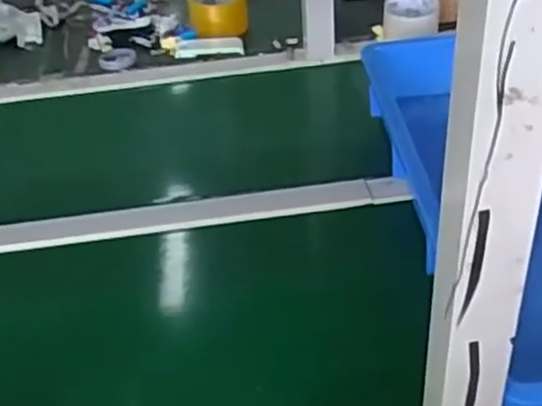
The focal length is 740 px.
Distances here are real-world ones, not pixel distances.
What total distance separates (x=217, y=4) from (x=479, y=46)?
0.967m

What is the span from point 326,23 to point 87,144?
16.35 inches

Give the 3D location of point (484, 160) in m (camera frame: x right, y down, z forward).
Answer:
(0.104, -0.021, 0.362)

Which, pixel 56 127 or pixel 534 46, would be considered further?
pixel 56 127

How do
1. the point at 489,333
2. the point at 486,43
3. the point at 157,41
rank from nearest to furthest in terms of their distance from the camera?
the point at 486,43
the point at 489,333
the point at 157,41

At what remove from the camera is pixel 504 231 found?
392mm

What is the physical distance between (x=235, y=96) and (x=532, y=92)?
86.8 cm

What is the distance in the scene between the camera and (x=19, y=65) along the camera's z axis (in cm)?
124.4

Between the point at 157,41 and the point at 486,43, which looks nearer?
the point at 486,43

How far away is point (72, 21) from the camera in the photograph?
4.387 feet

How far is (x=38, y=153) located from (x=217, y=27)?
36.6 centimetres

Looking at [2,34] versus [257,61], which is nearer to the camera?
[257,61]

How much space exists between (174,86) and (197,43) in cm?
11.4

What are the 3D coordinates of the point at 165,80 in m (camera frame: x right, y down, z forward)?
(-0.165, -0.193, 1.158)

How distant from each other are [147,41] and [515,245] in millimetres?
941

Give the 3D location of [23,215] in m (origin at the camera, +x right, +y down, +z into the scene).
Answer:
(-0.394, 0.020, 1.168)

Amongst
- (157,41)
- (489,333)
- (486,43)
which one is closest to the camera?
(486,43)

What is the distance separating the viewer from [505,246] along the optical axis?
0.398 metres

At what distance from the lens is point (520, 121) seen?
35.1cm

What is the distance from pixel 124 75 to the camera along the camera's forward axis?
1.158m

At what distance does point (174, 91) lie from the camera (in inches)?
45.46

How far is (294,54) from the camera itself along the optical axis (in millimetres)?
1156

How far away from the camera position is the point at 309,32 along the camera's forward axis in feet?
3.671
